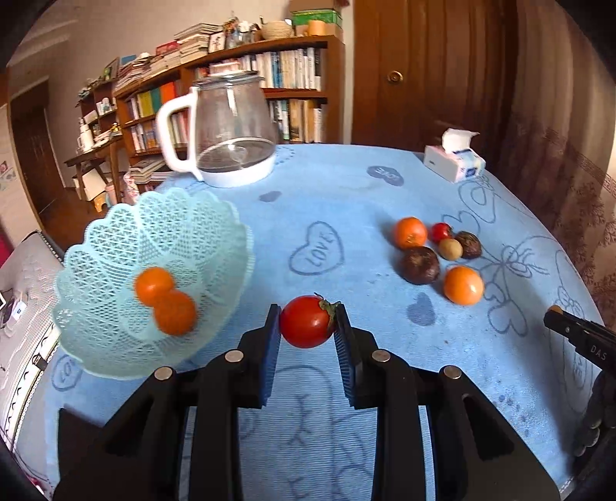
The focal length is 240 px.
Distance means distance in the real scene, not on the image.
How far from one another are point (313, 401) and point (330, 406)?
0.013 m

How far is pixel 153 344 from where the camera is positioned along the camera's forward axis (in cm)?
16.5

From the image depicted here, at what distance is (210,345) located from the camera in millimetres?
175

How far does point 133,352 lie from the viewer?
0.150 m

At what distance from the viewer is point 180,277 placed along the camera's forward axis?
0.727 feet

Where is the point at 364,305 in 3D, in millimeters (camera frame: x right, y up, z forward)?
(53, -48, 206)

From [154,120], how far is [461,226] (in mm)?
1796

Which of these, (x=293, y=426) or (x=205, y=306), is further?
(x=205, y=306)

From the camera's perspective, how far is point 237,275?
185 millimetres

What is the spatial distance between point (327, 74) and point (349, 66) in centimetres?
21.2

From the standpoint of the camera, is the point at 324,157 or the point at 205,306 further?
the point at 324,157

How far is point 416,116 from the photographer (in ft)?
3.089

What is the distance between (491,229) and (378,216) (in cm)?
19.5

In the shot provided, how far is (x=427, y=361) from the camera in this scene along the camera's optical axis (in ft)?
0.532

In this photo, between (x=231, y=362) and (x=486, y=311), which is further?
(x=486, y=311)

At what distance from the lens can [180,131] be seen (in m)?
1.212

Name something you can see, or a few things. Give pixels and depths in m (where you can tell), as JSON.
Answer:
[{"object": "blue tablecloth", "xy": [327, 185], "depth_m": 0.361}, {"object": "tissue pack", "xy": [454, 162], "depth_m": 0.368}, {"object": "glass kettle", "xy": [227, 131]}, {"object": "pale green lattice basket", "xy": [116, 247], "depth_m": 0.213}, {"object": "small red tomato", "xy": [441, 231], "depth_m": 0.253}]

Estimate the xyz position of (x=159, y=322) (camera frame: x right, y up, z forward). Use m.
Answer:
(-0.117, -0.056, 0.158)
